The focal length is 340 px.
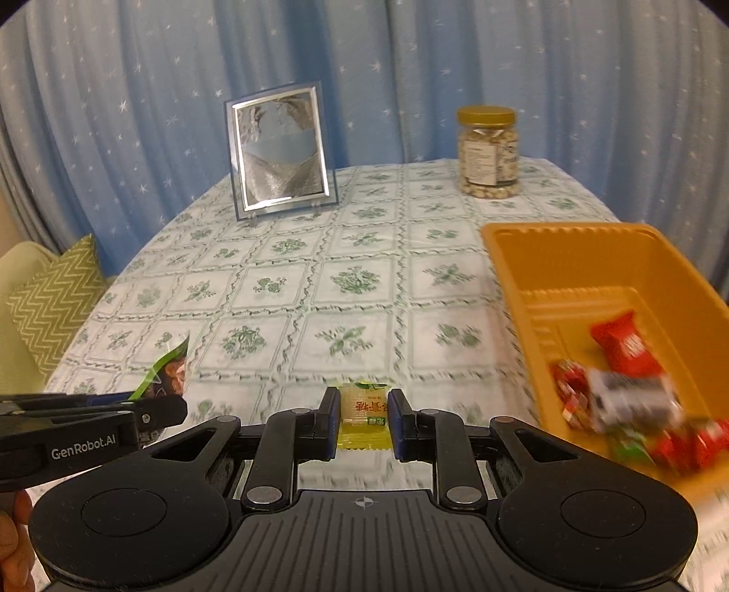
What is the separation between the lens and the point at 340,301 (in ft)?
1.13

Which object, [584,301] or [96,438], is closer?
[96,438]

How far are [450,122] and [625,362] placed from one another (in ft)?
2.24

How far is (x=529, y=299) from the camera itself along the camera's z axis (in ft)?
0.99

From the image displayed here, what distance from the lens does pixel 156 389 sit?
17.5 centimetres

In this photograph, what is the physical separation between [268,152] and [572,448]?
1.827 feet

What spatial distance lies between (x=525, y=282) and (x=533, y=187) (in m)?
0.30

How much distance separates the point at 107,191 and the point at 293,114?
83.1 centimetres

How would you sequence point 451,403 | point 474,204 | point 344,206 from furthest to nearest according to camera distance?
point 344,206 → point 474,204 → point 451,403

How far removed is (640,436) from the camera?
0.16 m

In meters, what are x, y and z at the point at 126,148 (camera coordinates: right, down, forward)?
(-0.662, -0.468, 0.701)

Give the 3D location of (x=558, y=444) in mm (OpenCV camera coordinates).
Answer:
(48, 32, 70)

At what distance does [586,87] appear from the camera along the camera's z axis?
1.840 ft

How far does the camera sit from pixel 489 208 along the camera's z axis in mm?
455

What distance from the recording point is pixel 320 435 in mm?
89

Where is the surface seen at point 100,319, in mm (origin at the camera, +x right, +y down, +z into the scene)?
(-393, 6, 400)

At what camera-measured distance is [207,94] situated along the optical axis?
25.10 inches

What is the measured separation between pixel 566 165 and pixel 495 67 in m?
0.33

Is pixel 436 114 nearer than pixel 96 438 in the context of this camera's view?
No

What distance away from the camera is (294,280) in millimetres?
384

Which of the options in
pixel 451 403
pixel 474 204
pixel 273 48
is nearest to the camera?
pixel 451 403

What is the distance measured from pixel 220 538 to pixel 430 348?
249 millimetres
